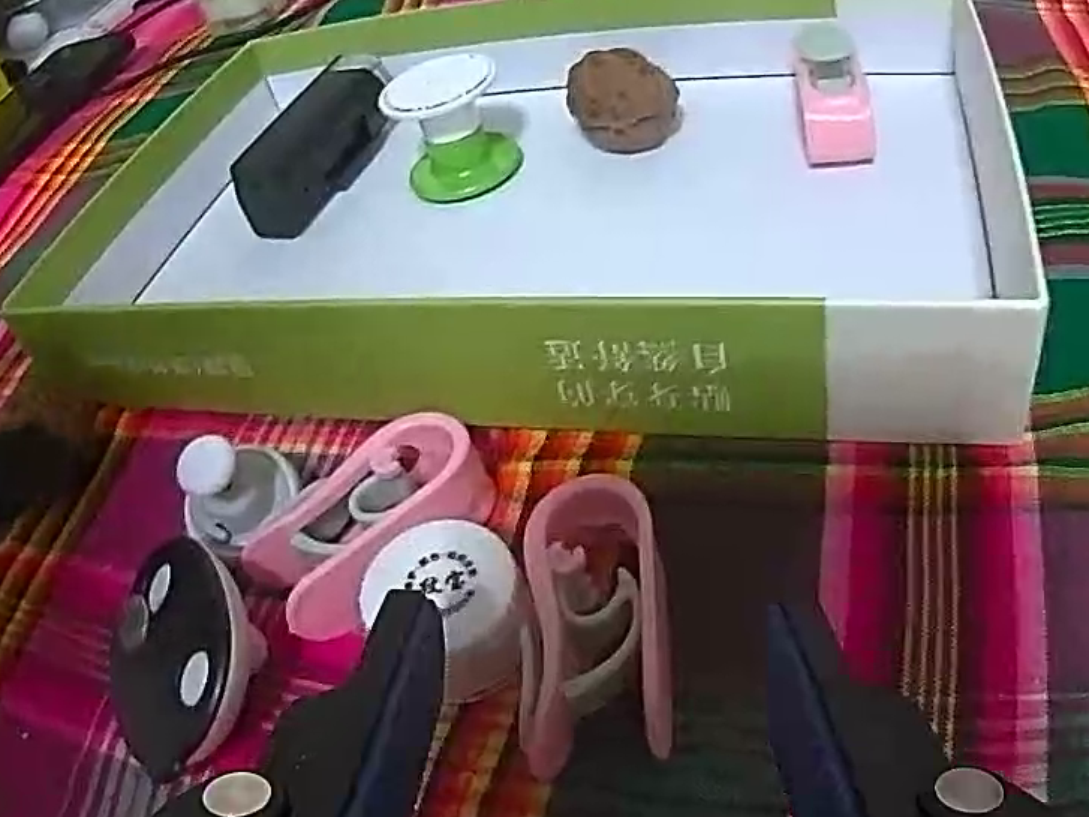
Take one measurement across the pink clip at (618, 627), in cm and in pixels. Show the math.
True span: about 2.0 cm
Endpoints: (538, 627), (665, 627)
Span in pixels = 665 - 538 = 127 px
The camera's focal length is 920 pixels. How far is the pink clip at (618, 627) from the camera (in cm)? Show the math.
Distance = focal length * true span / span in pixels = 920 * 2.0 / 127 = 14.5 cm
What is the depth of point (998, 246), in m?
0.185
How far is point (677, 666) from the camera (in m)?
0.146
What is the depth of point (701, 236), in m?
0.221
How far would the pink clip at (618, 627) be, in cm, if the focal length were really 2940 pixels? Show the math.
Distance = focal length * true span / span in pixels = 2940 * 2.0 / 127 = 46.3 cm
